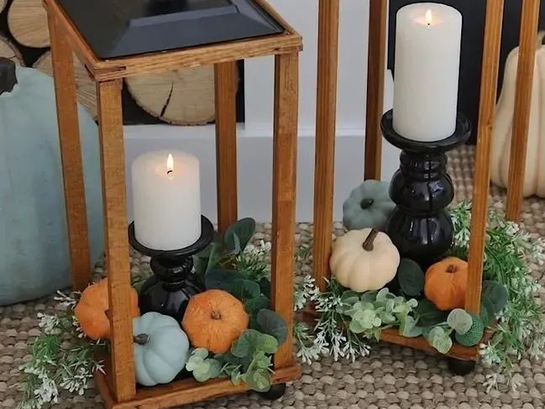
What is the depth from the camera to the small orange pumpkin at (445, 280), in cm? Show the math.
Edges: (446, 257), (446, 311)
Actual span across the view: about 7.4 cm
Apparent span = 311 - 257 = 54 px
Focal length: about 1080 px
Distance = focal length * actual span / apparent span = 1080 * 7.4 / 54 = 148.0 cm
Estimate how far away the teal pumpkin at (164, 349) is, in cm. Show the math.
Edges: (154, 312), (154, 386)
Actual span across the view: about 9.6 cm
Apparent span = 386 - 312 = 74 px
Distance = focal length * actual span / apparent span = 1080 * 9.6 / 74 = 140.1 cm
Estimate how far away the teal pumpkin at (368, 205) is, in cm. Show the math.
Edges: (342, 205), (394, 205)
Actual span across the view: about 7.9 cm
Apparent span = 394 - 342 = 52 px
Distance = focal length * actual span / apparent span = 1080 * 7.9 / 52 = 164.1 cm
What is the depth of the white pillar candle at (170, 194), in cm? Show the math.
Edges: (166, 151), (166, 251)
Actual span across the view: about 12.7 cm
Apparent span = 251 - 151 = 100 px
Distance = focal length * actual span / apparent span = 1080 * 12.7 / 100 = 137.2 cm
